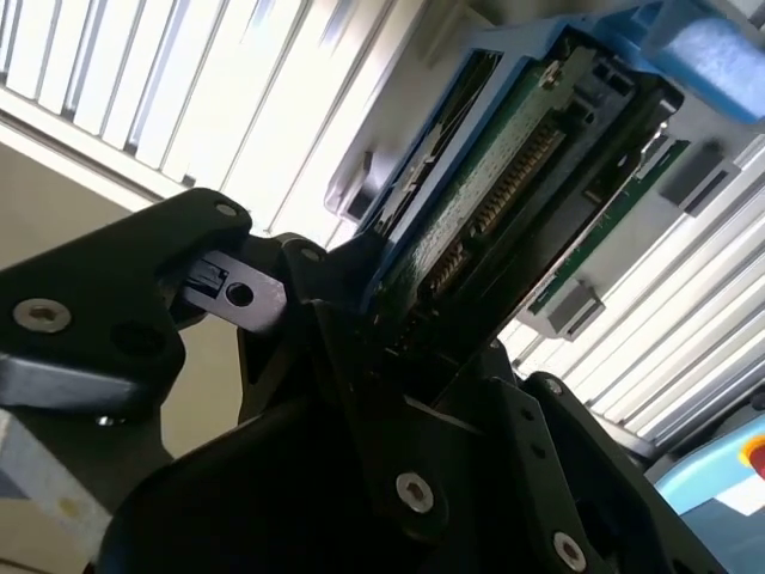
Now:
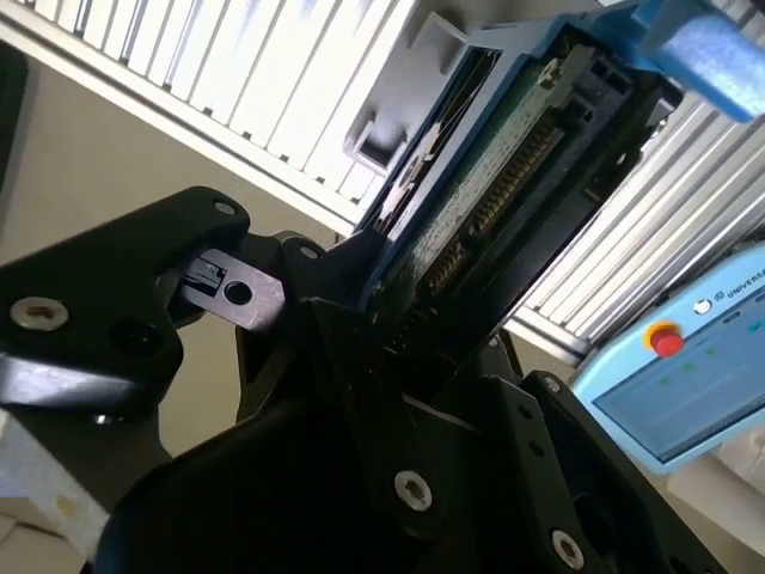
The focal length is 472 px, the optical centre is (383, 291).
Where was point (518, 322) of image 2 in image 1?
hidden
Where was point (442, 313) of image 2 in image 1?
moved
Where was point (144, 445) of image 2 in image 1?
on the gripper
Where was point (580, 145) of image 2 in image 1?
moved
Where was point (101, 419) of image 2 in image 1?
on the gripper
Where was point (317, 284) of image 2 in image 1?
on the gripper
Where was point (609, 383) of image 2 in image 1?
[685, 504]
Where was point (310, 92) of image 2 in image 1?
[276, 123]
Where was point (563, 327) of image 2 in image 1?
[621, 425]
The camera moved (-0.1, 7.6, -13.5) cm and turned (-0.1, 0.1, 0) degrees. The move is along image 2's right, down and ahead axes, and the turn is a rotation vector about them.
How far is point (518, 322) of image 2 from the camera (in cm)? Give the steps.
In image 1: hidden, so can't triangulate
Depth by eye ~ 54.6 cm
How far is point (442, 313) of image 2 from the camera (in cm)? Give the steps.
In image 1: it moved, so can't triangulate
Depth by eye ~ 10.2 cm
